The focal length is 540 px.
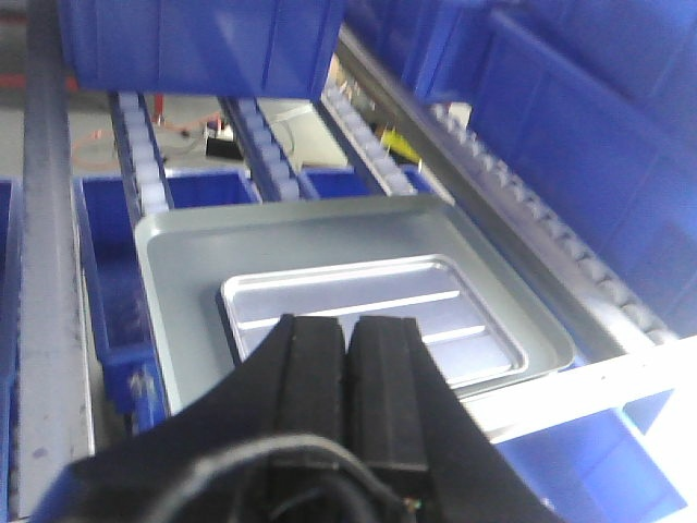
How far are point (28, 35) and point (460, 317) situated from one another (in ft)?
2.030

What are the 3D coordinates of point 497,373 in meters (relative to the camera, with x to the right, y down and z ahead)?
(0.131, 0.108, 0.447)

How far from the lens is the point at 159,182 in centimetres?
54.7

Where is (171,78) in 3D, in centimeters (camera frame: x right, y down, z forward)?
(-20.4, -19.9, 64.9)

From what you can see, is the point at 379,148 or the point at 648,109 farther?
the point at 379,148

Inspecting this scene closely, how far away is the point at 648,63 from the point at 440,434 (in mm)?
646

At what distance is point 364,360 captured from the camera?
98 mm

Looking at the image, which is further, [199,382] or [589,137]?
[589,137]

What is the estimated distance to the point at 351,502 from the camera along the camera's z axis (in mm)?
69

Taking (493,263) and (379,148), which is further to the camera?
(379,148)

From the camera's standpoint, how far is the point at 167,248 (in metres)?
0.460

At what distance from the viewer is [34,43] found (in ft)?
2.081

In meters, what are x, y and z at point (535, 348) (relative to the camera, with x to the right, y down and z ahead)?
(0.176, 0.095, 0.485)

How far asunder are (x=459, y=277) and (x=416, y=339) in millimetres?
438

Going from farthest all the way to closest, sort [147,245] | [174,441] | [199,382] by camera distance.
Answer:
[147,245] > [199,382] > [174,441]

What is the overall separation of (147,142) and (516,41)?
509 millimetres

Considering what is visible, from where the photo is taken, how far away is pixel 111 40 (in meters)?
0.589

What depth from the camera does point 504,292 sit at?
53.6cm

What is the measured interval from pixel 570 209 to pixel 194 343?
520 mm

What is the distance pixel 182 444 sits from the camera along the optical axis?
0.068 metres

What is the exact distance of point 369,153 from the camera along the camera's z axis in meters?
0.732

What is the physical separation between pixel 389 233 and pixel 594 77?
32.7 cm

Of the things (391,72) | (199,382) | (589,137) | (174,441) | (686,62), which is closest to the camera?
(174,441)
